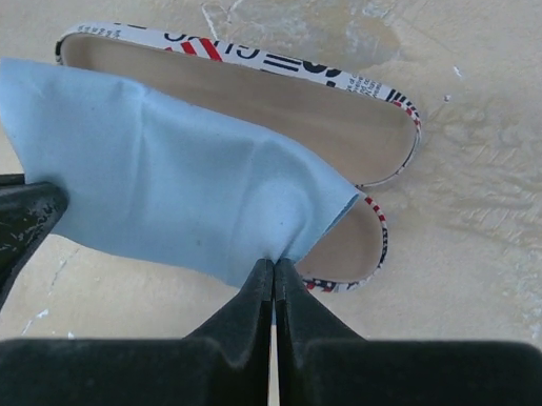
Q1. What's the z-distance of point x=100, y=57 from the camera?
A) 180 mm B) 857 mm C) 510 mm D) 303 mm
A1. A

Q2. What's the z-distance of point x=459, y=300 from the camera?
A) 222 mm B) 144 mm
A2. A

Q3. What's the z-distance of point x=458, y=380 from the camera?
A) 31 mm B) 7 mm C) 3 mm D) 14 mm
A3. A

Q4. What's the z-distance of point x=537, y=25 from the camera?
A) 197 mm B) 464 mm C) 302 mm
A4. A

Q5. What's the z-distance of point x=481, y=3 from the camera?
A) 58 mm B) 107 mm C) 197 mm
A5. C

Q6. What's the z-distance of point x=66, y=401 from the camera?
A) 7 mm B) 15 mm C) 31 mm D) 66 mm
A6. C

